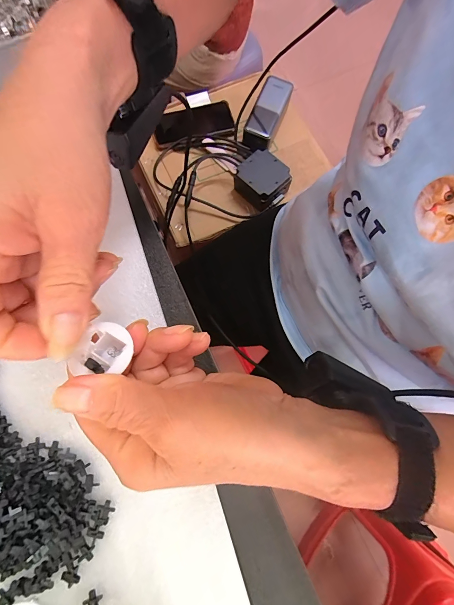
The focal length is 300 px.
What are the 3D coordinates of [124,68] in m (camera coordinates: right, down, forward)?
(-0.053, -0.123, 0.159)

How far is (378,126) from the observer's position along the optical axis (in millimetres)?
205

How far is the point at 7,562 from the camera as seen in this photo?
175 millimetres

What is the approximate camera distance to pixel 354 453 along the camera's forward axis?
15.1cm

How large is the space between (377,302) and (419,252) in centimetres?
7.9

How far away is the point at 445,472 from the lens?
0.160 m

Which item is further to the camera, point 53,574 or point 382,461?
point 53,574

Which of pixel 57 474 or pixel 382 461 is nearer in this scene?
pixel 382 461

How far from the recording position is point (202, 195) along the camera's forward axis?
0.567 metres

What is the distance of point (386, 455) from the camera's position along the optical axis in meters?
0.156

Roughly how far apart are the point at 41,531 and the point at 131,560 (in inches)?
2.24

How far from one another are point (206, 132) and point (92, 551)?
64.0cm

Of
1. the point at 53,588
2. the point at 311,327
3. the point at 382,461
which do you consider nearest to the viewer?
the point at 382,461

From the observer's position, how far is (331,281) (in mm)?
302

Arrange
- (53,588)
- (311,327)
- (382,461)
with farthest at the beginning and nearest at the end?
(311,327)
(53,588)
(382,461)

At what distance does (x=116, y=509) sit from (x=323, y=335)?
245mm

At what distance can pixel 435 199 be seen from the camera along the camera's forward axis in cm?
19.6

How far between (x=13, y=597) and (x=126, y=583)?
65 mm

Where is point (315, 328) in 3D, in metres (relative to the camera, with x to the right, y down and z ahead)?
(0.099, 0.029, 0.337)

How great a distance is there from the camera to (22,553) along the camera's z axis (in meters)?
0.175

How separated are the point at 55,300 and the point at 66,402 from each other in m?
0.047

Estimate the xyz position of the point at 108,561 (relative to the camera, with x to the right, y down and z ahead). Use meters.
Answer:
(-0.072, 0.158, 0.181)

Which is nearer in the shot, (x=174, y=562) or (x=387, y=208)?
(x=174, y=562)
